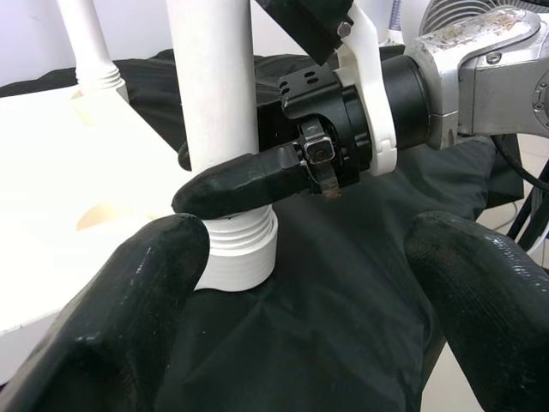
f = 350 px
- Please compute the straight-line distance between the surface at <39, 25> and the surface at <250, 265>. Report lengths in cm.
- 50.5 cm.
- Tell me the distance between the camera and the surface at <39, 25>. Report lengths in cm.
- 48.8 cm.
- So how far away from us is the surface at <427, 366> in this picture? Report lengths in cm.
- 20.5 cm.
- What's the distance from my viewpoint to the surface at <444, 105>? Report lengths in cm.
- 15.7 cm.
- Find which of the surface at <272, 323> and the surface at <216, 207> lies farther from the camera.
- The surface at <272, 323>.
